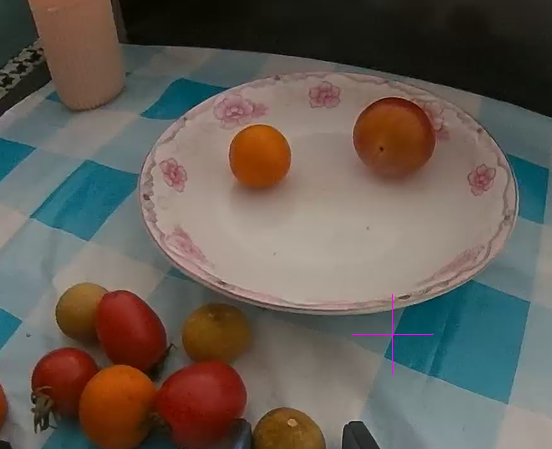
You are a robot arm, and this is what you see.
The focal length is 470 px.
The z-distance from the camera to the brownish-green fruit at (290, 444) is 132 millimeters.
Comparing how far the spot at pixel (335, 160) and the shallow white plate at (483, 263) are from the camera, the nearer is the shallow white plate at (483, 263).
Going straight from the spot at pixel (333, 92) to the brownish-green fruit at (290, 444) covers 218 millimeters.
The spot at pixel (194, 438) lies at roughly 146 millimeters from the camera.
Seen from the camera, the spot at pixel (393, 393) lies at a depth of 170 millimeters.
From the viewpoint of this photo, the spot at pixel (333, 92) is 287 millimeters away.
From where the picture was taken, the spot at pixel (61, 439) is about 163 millimeters away.
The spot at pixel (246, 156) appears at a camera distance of 236 millimeters.
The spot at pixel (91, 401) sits 150 millimeters from the camera.
